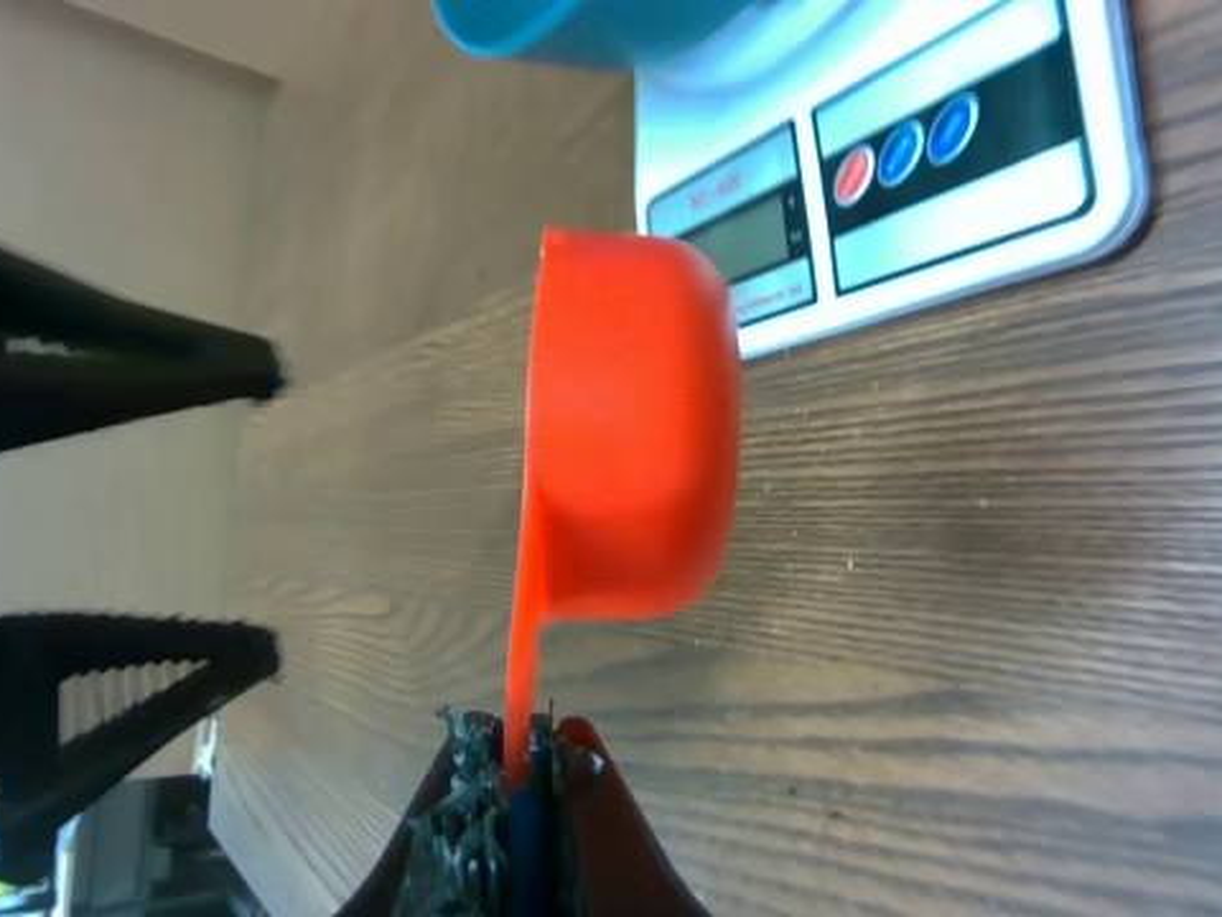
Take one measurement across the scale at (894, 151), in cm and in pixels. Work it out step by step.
True span ≈ 15.4 cm
Edge pixels: (636, 215), (1130, 72)
Span in the image = sqrt((1130 - 636)^2 + (215 - 72)^2) = 514 px
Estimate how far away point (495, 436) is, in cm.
41.8
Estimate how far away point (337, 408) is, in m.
0.63
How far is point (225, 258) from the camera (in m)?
0.90
